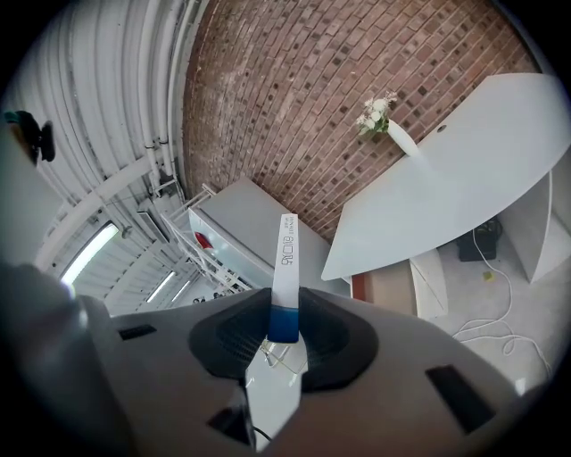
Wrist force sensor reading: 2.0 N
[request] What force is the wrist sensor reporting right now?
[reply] 2.0 N
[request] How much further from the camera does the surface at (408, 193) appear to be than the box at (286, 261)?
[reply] about 281 millimeters
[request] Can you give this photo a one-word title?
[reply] Gripped
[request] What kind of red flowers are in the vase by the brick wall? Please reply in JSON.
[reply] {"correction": "The flowers are white, not red", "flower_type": "unclear from this view"}
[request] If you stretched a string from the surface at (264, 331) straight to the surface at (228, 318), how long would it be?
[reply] about 52 millimeters
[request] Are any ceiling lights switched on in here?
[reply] Yes, they're lit.
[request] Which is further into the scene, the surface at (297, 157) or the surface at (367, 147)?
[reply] the surface at (297, 157)
